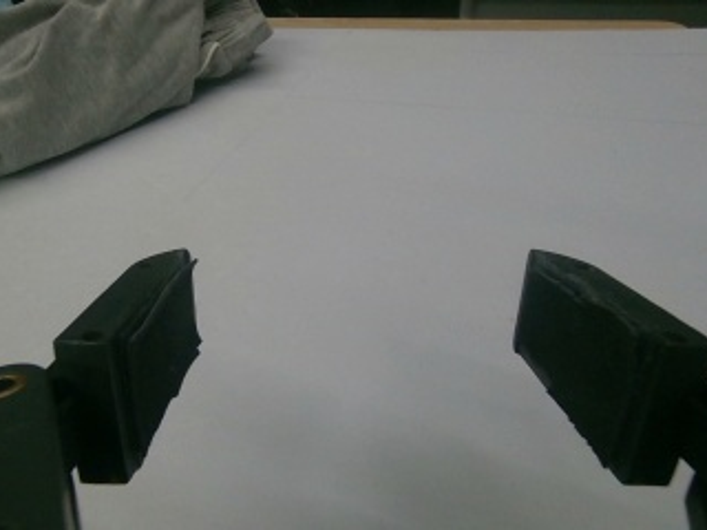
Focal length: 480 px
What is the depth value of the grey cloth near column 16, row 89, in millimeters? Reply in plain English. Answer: In camera coordinates, the grey cloth near column 16, row 89 has a depth of 256 millimeters.
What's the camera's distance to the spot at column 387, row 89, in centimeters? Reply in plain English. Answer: Looking through the camera, the spot at column 387, row 89 is about 34.1 centimeters away.
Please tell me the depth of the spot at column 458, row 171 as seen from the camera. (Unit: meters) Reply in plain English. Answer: The spot at column 458, row 171 appears at a camera distance of 0.257 meters.
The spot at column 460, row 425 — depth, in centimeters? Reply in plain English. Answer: In camera coordinates, the spot at column 460, row 425 has a depth of 15.2 centimeters.
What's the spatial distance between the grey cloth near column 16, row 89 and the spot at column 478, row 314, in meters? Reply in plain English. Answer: The spot at column 478, row 314 lies at a distance from the grey cloth near column 16, row 89 of about 0.274 meters.
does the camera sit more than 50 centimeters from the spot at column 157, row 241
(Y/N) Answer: N
